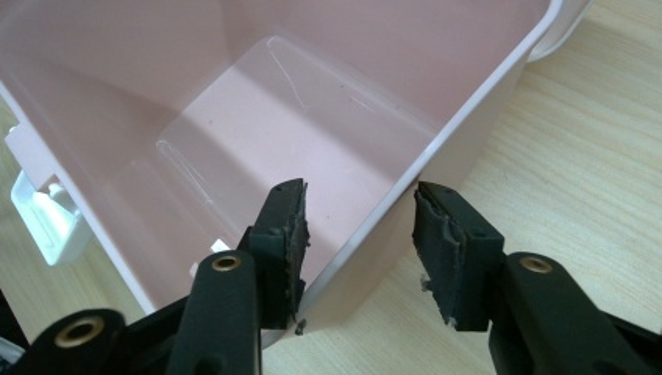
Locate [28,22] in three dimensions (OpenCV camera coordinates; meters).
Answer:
(-0.159, -0.087, 0.178)

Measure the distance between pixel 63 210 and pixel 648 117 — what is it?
0.994 ft

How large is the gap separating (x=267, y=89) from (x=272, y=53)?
37 millimetres

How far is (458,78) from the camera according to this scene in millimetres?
188

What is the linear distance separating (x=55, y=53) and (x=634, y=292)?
1.116ft

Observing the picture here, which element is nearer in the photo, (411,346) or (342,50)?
(411,346)

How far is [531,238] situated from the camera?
0.630 feet

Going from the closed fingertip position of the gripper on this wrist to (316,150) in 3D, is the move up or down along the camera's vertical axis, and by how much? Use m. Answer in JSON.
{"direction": "up", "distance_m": 0.035}

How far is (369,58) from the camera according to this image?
0.233 m

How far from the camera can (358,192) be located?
222 millimetres

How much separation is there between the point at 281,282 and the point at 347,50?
211 mm

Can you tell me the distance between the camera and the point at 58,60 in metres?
0.194

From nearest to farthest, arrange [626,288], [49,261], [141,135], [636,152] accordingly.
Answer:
[49,261] < [626,288] < [636,152] < [141,135]

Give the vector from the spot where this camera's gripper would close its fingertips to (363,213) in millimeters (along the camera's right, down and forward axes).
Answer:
(12, 8, 104)

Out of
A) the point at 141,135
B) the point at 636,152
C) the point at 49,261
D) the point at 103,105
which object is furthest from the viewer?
the point at 141,135

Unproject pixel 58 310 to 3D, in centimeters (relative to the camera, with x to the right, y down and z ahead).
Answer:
(-19.0, 8.5, 23.5)

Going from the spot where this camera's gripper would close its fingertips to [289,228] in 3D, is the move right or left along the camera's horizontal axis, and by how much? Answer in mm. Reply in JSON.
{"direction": "left", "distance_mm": 18}

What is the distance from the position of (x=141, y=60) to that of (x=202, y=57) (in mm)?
46

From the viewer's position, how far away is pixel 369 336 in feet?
0.624

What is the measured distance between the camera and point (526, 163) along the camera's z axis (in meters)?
0.208

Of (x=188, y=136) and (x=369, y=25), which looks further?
(x=188, y=136)

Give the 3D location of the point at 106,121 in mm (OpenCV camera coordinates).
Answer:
(-151, -46, 228)

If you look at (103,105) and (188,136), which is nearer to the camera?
(103,105)

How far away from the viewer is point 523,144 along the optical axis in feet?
0.699

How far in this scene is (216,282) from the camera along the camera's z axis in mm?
64

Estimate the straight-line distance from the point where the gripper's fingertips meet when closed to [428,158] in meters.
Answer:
0.040

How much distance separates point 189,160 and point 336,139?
0.372ft
